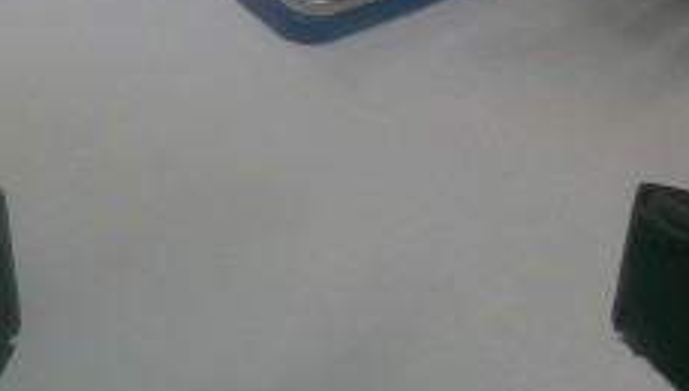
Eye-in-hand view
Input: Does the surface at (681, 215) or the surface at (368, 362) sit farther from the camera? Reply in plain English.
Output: I'd go with the surface at (368, 362).
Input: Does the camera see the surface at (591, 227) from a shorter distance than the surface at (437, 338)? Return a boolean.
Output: false
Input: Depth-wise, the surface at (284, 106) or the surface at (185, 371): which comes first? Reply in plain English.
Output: The surface at (185, 371) is closest.
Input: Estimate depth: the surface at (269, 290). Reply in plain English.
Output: That's 178 mm.
